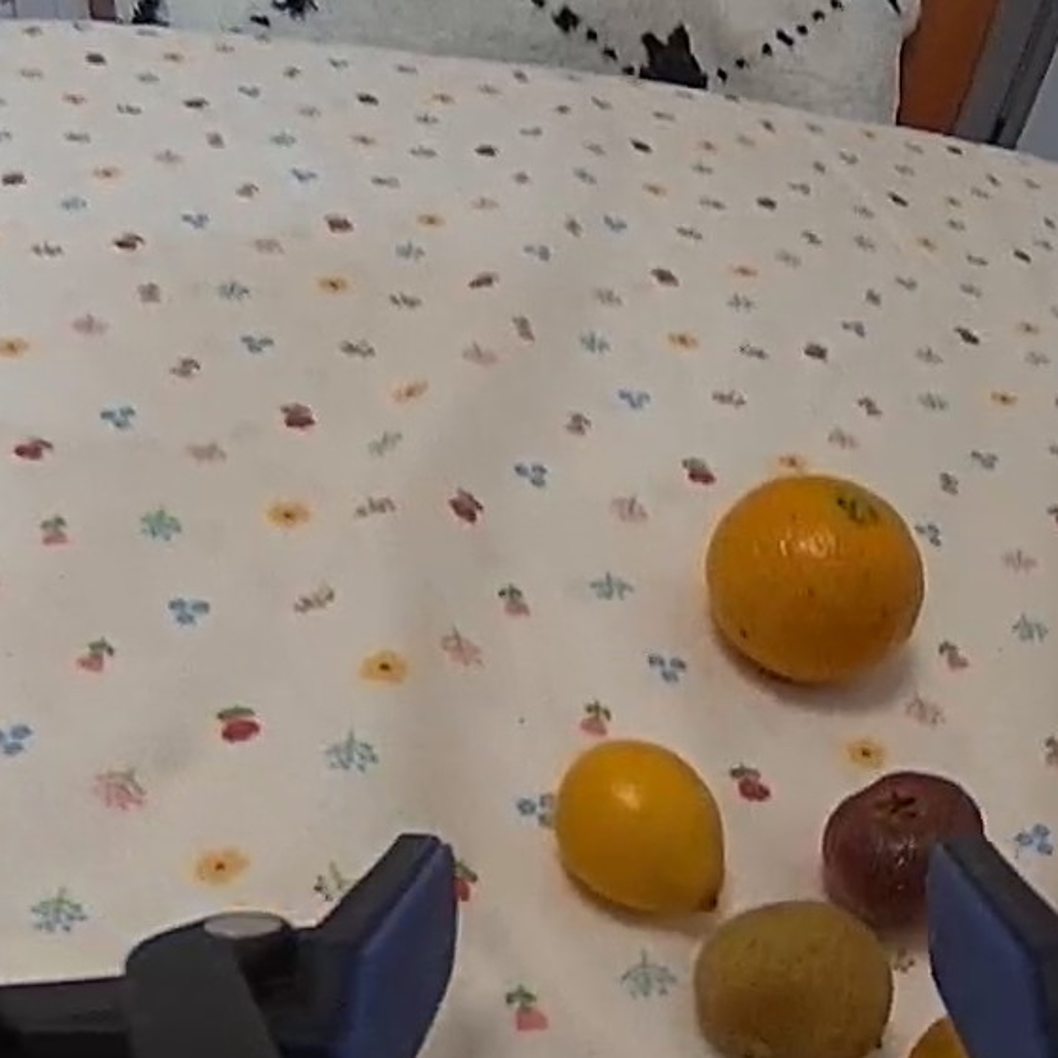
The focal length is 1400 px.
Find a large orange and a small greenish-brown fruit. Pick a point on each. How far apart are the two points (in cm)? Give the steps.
Large orange: pixel (816, 578), depth ≈ 24.6 cm
Small greenish-brown fruit: pixel (795, 987), depth ≈ 18.4 cm
Gap in the image plane ≈ 5.4 cm
Depth gap = 24.6 - 18.4 = 6.2 cm
Straight-line distance = √(gap in the image plane² + depth gap²) = √(5.4² + 6.2²) = 8.2 cm
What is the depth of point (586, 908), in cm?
20.7
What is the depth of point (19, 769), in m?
0.195
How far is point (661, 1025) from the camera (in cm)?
19.4
